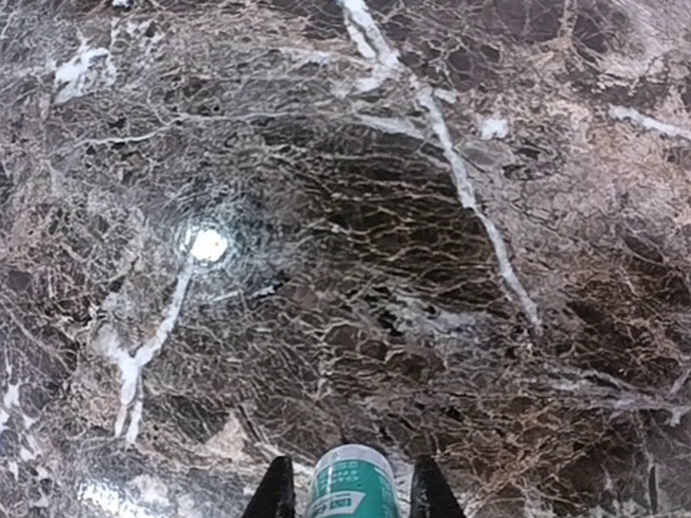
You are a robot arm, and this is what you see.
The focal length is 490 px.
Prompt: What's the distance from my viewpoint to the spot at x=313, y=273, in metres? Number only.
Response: 0.145

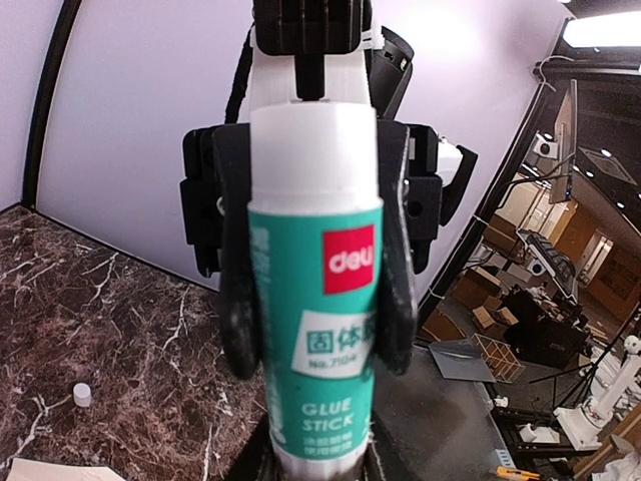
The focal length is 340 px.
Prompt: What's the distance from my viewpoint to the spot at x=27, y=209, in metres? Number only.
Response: 0.594

